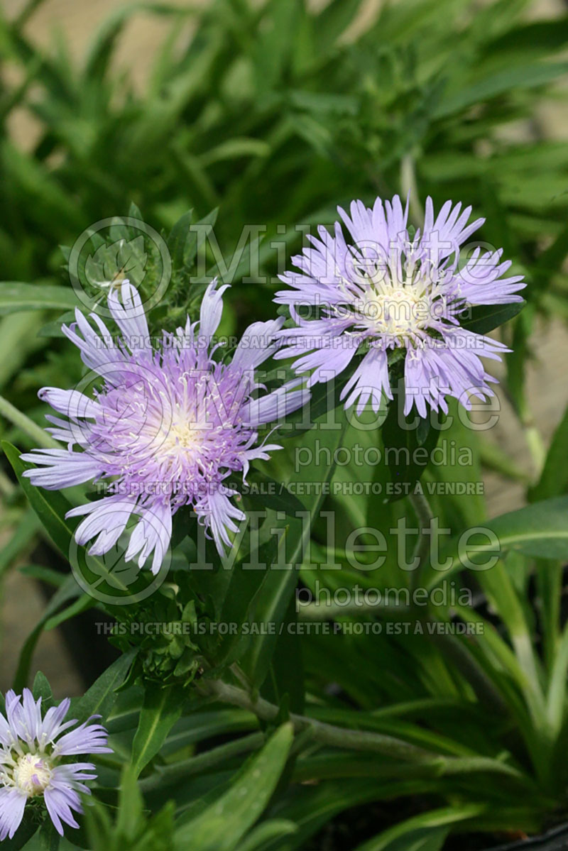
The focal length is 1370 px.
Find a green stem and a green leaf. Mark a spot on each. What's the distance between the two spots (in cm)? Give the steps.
Green stem: at (351, 736), depth ≈ 36.4 cm
Green leaf: at (290, 556), depth ≈ 36.9 cm
Offset in the image plane ≈ 5.0 cm
Depth offset = 36.9 - 36.4 = 0.5 cm
Distance = √(offset in the image plane² + depth offset²) = √(5.0² + 0.5²) = 5.0 cm
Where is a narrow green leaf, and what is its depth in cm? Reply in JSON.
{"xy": [155, 722], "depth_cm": 32.0}
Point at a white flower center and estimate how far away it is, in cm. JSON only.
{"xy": [394, 310], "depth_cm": 31.9}
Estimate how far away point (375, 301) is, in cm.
32.2
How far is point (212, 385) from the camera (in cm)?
32.2
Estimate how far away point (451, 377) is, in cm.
30.8
